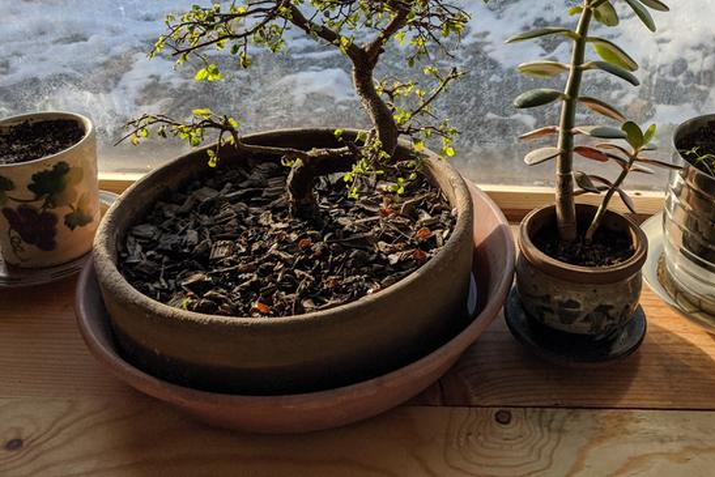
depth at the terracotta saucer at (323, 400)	700 mm.
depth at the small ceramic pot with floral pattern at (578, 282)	766 mm.
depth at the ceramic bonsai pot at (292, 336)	691 mm.
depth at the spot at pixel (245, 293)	767 mm.
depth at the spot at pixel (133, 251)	785 mm.
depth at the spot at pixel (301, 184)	824 mm.
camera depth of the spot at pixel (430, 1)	779 mm.
